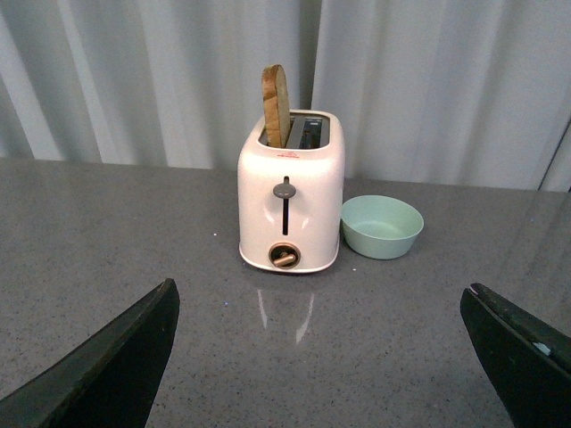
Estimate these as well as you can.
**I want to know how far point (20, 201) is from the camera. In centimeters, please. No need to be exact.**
around 64 centimeters

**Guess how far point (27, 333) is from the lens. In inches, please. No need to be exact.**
around 15 inches

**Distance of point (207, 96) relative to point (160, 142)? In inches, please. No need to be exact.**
around 6 inches

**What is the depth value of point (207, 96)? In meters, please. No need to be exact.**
around 0.68 meters

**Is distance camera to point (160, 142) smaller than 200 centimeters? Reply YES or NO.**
YES

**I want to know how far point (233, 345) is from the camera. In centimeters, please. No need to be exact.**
around 37 centimeters

